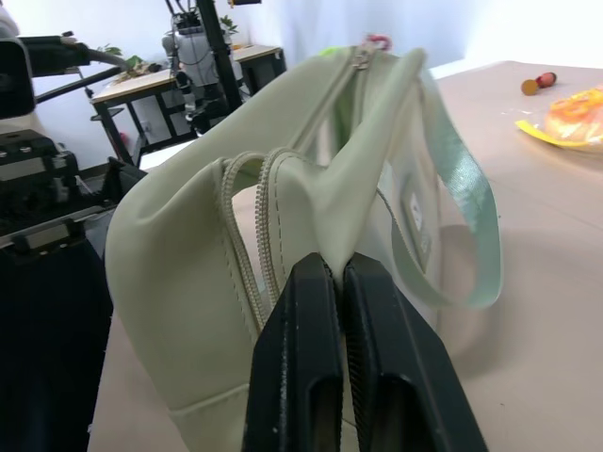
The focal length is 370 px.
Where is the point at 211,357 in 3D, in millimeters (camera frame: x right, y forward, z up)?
(-27, 119, -42)

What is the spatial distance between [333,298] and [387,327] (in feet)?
0.04

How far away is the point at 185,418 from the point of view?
0.13 meters

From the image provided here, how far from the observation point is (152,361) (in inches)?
4.63

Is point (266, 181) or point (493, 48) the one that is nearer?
point (266, 181)

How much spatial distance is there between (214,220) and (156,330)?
3.9cm

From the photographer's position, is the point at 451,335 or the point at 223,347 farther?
the point at 451,335

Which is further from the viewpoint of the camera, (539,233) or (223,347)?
(539,233)

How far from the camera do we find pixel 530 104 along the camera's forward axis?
506mm

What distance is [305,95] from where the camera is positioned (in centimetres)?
16.2

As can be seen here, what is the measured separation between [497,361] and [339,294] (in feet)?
0.54

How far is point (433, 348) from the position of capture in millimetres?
64

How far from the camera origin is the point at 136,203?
0.12 m

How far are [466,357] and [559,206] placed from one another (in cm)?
17.9

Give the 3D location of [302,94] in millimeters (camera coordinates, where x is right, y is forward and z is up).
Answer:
(3, 162, 57)

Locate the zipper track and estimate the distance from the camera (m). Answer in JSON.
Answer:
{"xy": [264, 235], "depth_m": 0.112}

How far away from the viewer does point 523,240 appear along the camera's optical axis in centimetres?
26.9

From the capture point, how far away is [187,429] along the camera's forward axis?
0.419 ft
